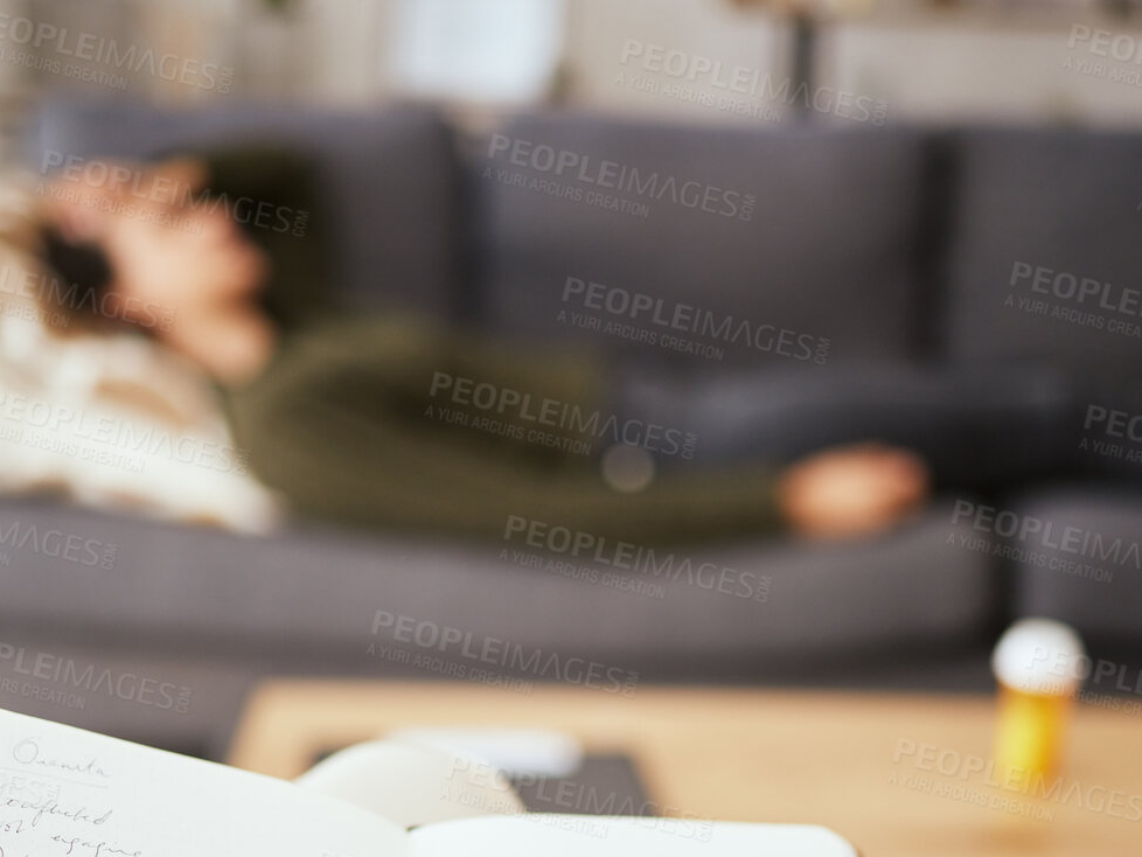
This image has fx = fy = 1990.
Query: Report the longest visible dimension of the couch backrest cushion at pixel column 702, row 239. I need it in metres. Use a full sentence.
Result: In real life, the couch backrest cushion at pixel column 702, row 239 is about 0.52 m long.
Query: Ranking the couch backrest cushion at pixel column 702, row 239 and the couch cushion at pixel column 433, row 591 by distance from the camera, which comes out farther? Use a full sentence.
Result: Comparing the couch backrest cushion at pixel column 702, row 239 with the couch cushion at pixel column 433, row 591, the object at greater depth is the couch backrest cushion.
